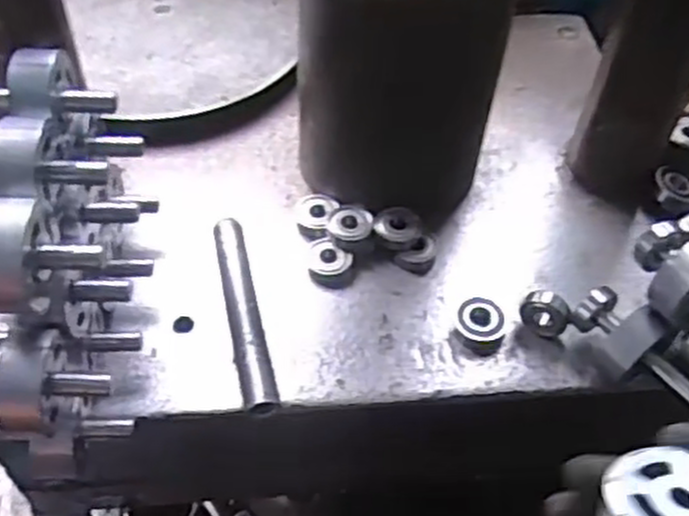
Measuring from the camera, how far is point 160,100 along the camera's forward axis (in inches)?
23.78

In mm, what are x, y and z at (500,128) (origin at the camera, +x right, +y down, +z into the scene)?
(121, -101, 628)

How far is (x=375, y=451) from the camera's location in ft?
2.706

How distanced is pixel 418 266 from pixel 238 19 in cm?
28.4

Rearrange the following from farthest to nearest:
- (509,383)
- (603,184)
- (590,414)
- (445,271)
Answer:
1. (590,414)
2. (603,184)
3. (445,271)
4. (509,383)

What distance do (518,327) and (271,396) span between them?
16.3 cm

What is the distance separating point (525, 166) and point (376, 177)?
0.140 meters

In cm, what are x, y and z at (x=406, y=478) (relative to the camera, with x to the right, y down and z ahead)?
(6.3, 22.7, 81.3)

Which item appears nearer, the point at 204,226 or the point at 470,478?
the point at 204,226

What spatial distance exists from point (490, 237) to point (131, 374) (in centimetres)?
25.8

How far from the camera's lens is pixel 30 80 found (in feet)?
1.343

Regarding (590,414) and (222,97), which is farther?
(590,414)

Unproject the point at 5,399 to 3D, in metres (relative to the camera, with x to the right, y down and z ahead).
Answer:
(-0.154, 0.065, 0.362)

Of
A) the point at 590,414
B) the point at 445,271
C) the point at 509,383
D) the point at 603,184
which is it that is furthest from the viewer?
the point at 590,414

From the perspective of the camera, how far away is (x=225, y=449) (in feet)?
2.698

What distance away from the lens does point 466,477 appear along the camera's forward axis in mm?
805

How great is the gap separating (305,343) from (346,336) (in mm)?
26

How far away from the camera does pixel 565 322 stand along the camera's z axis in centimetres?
48.7

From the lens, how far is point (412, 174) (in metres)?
0.514

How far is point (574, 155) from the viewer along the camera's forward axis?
0.599 m

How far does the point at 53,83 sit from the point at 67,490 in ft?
0.864

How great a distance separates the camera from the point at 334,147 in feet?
1.781
